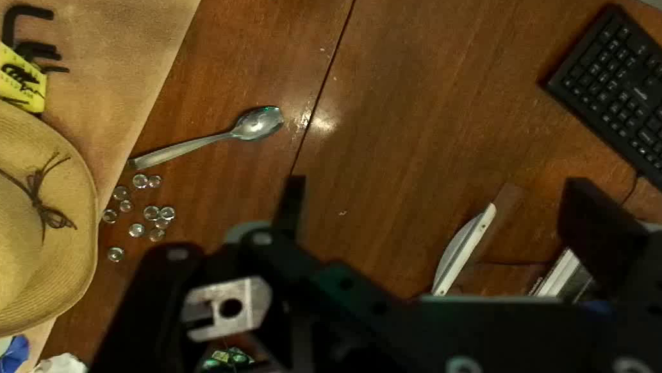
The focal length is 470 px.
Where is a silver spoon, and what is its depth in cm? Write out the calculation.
Location: (259, 123)
Opposite edges: (128, 166), (282, 115)
Apparent size = √((282 − 128)² + (166 − 115)²) = 162 px
Actual size ≈ 20.7 cm
Depth = focal length × actual size / apparent size = 470 × 20.7 / 162 = 60.1 cm
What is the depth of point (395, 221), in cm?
68.3
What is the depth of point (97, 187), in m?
0.60
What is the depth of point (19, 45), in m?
0.53
